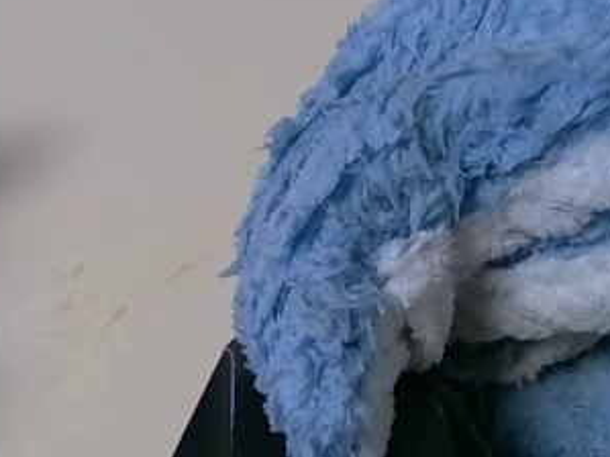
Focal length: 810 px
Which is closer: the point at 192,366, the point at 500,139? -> The point at 500,139 is closer to the camera.
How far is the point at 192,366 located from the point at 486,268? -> Roughly 8.5 cm.
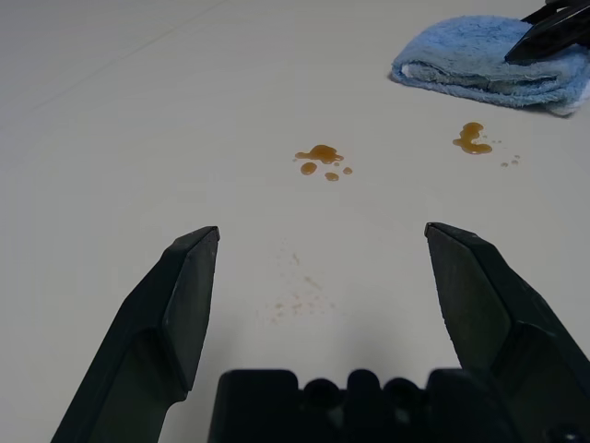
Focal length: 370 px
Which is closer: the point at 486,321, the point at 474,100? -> The point at 486,321 is closer to the camera.
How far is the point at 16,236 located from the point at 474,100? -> Roughly 40.4 cm.
